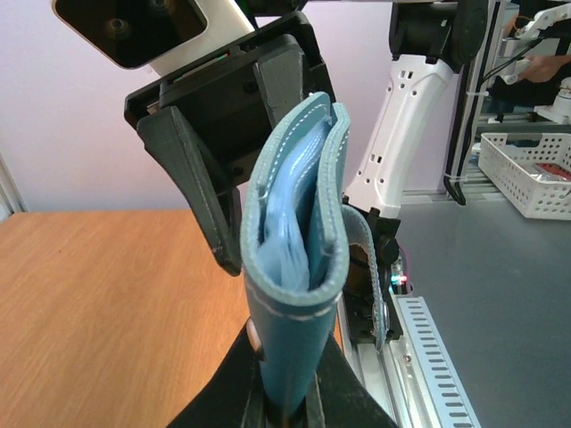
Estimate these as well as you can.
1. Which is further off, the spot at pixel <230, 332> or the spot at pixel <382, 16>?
Of the spot at pixel <230, 332> and the spot at pixel <382, 16>, the one farther from the camera is the spot at pixel <382, 16>.
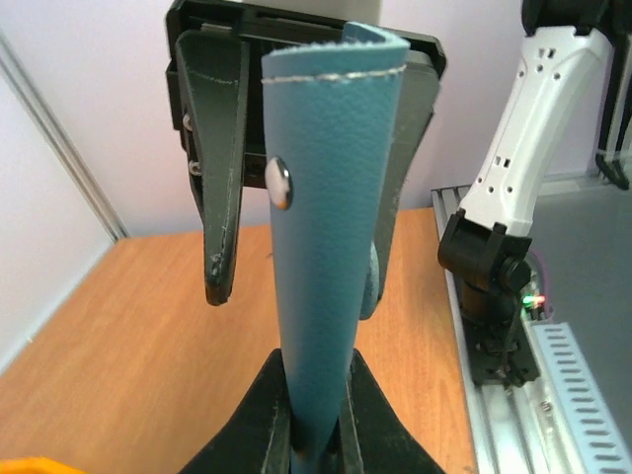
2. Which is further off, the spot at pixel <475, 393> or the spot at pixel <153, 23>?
Of the spot at pixel <475, 393> and the spot at pixel <153, 23>, the one farther from the camera is the spot at pixel <153, 23>.
